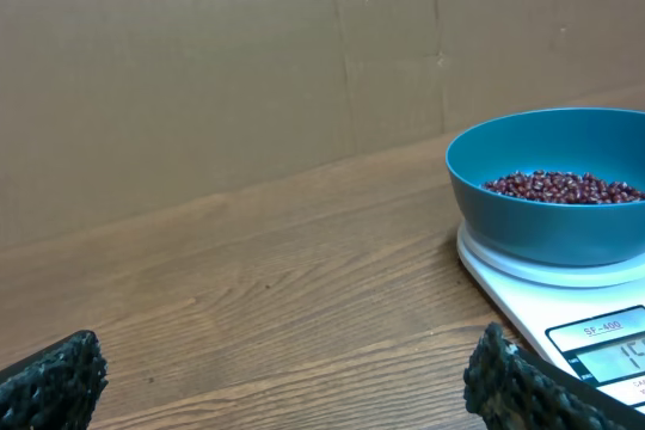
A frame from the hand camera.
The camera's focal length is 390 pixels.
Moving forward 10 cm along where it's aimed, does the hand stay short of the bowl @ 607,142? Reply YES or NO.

YES

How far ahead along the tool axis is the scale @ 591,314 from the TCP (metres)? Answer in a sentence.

Depth-wise, along the approach, the scale @ 591,314 lies in front of the fingers by 0.127 m.

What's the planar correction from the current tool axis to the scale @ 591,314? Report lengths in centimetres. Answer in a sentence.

To line the gripper up with the scale @ 591,314 in its own frame, it should move 19.5 cm right and 9.6 cm down.

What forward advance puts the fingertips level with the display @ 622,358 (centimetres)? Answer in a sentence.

Measured along the approach axis, the fingertips are short of the display @ 622,358 by 9.5 cm.

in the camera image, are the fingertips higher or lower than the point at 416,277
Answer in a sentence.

The fingertips are lower in the camera image.

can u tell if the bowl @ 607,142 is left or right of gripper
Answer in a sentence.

The lateral correction needed for the bowl @ 607,142 is to the right.

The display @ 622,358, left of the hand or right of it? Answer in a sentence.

Relative to my fingers, the display @ 622,358 is on my right.

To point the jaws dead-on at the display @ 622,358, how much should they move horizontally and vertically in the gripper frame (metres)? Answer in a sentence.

In the tool frame, pointing the fingers straight at the display @ 622,358 calls for a shift of 0.193 m right and 0.102 m down.

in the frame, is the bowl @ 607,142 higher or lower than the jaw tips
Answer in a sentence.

In the frame, the bowl @ 607,142 appears higher than the jaw tips.

